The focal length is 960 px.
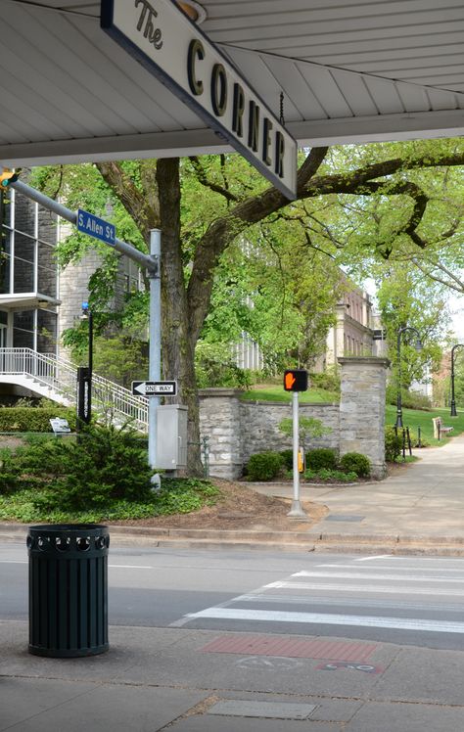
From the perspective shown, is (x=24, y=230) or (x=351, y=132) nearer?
(x=351, y=132)

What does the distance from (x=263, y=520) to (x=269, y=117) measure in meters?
14.0

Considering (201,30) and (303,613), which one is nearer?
(201,30)

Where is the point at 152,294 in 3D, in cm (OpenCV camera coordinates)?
(-166, -150, 2009)

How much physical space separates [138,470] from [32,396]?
883 inches

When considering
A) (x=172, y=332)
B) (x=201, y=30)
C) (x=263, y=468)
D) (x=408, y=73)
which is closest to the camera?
(x=201, y=30)

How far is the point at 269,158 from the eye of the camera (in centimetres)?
617

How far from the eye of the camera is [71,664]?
295 inches

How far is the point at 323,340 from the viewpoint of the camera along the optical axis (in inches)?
2189

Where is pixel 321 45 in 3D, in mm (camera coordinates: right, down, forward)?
(572, -2048, 6152)

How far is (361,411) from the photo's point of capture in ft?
95.9

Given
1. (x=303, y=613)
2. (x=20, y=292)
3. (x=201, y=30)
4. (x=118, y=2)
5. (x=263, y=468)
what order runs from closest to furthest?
1. (x=118, y=2)
2. (x=201, y=30)
3. (x=303, y=613)
4. (x=263, y=468)
5. (x=20, y=292)

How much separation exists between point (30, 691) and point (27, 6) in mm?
4498

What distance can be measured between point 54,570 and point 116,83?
12.2 feet

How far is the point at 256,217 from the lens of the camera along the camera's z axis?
829 inches

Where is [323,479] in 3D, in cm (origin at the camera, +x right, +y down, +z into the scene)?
(263, 325, 2770)

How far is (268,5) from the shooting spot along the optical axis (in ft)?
18.2

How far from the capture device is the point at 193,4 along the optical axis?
5453 millimetres

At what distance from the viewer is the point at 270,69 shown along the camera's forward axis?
658 centimetres

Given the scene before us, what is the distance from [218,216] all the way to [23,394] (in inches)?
800

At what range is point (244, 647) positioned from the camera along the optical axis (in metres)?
8.31

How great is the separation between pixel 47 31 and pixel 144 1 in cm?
195

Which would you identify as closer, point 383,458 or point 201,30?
point 201,30
